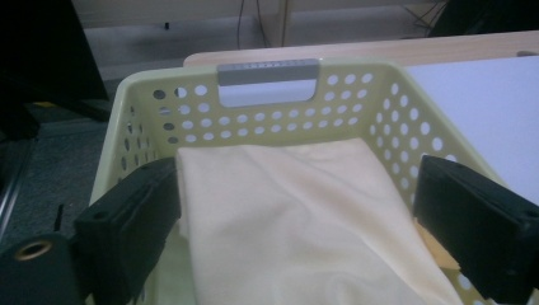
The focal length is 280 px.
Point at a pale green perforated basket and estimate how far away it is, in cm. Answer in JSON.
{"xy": [369, 104], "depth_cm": 24.8}
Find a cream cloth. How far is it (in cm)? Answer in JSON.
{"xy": [296, 224], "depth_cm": 16.8}
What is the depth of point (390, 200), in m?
0.193
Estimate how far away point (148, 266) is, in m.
0.074
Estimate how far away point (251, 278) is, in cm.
13.8
